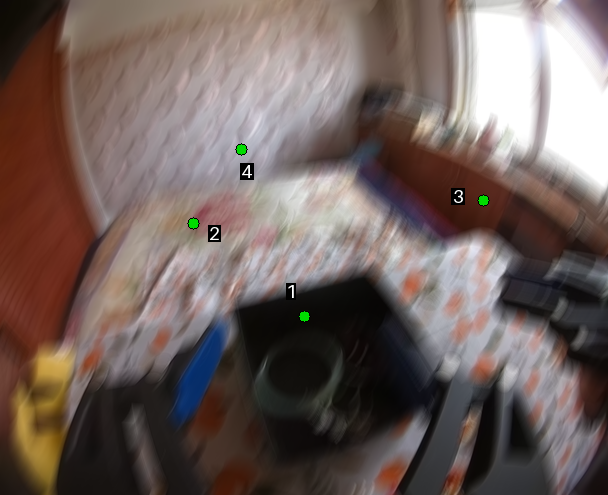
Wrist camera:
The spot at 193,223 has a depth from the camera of 91.3 centimetres.
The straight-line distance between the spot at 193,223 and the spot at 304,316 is 87.6 centimetres.
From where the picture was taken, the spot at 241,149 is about 172.0 centimetres away.
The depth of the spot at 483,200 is 100.0 centimetres.
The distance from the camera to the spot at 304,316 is 20.2 centimetres.
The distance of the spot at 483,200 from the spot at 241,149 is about 177.1 centimetres.
